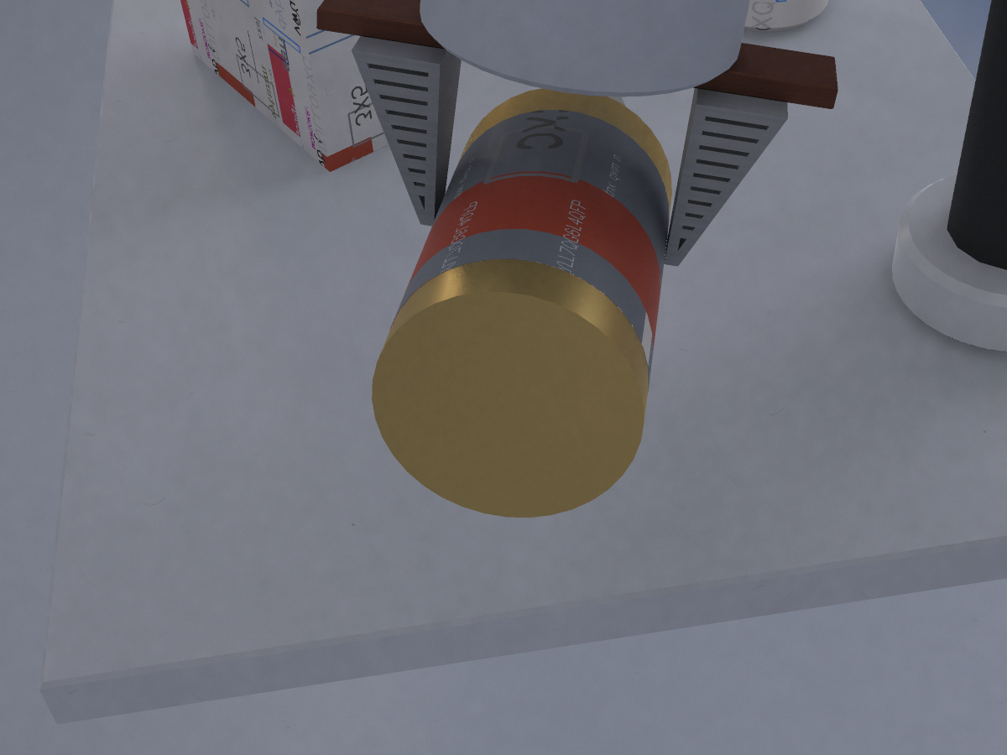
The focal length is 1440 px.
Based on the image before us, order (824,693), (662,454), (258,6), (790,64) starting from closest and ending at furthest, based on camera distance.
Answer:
(790,64) → (662,454) → (258,6) → (824,693)

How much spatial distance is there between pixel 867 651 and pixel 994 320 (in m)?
0.969

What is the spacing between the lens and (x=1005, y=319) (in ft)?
2.194

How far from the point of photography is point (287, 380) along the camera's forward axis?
2.307 ft

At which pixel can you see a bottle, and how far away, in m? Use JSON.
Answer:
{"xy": [532, 310], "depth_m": 0.324}

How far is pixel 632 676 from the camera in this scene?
1.564 m

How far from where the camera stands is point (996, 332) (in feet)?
2.218

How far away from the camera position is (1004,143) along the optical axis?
63.5 cm

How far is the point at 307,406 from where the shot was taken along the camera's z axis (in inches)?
27.15

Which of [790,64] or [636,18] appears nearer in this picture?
[636,18]

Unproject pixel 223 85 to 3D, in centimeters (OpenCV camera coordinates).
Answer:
(-17.4, -18.2, 89.5)

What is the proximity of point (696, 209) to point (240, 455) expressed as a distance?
1.129ft

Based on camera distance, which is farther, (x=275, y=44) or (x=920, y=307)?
(x=275, y=44)

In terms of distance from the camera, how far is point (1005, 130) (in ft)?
2.070

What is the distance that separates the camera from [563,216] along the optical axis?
0.354 meters

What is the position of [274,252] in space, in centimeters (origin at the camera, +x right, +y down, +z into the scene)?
(-12.3, -6.7, 77.4)

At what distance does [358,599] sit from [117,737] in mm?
1049

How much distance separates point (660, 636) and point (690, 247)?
1255 mm
